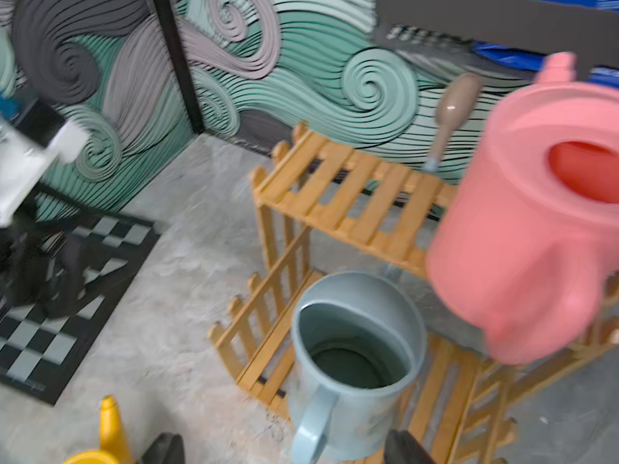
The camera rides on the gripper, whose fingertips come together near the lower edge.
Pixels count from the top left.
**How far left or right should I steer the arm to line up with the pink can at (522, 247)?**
4.9 in right, roughly.

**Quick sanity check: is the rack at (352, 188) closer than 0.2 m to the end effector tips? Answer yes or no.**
No

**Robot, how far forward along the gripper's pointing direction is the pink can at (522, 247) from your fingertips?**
Roughly 3.8 in.

